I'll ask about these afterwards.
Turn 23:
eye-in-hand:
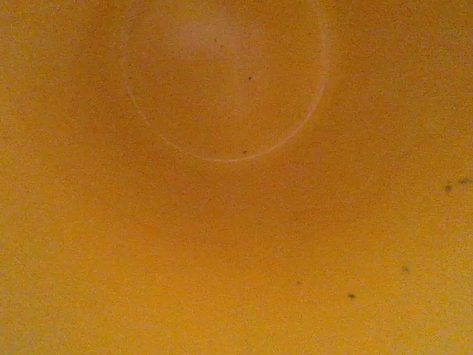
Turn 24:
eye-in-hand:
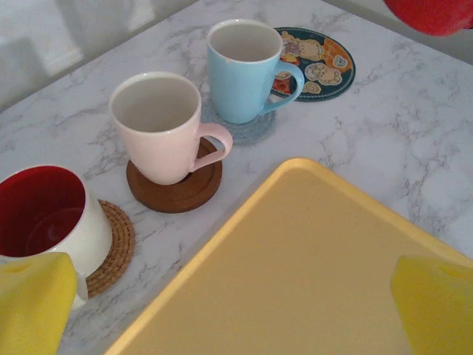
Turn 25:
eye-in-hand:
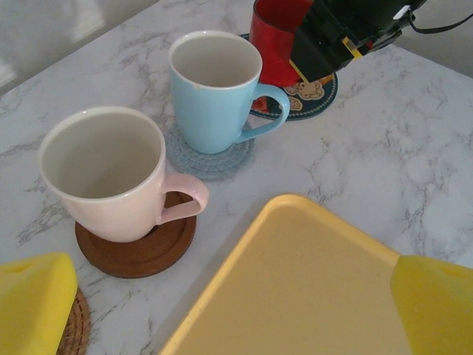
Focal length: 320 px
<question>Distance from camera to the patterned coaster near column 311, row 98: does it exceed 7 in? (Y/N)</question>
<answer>Y</answer>
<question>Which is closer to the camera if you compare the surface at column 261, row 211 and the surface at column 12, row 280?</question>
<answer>the surface at column 12, row 280</answer>
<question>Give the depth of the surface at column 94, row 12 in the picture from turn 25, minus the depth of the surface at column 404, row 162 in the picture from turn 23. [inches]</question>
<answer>14.2 in</answer>
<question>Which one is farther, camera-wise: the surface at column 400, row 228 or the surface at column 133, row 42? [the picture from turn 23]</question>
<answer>the surface at column 133, row 42</answer>
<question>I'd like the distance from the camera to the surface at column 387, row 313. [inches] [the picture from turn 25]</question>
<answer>11.0 in</answer>
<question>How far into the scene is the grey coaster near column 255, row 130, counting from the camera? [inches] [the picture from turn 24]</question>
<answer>16.1 in</answer>
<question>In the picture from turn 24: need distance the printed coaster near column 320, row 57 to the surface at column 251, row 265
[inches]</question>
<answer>14.2 in</answer>
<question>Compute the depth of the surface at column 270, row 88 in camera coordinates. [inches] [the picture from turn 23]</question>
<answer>4.0 in</answer>
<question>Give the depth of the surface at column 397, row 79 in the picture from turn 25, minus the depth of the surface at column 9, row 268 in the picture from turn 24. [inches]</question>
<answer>15.3 in</answer>
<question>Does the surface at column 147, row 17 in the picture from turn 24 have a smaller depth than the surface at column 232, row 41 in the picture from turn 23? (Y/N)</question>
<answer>N</answer>
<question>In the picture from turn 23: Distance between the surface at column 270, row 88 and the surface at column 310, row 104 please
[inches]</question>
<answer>0.5 in</answer>
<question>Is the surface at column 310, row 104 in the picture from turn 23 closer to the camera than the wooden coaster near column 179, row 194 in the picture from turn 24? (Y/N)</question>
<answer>Y</answer>
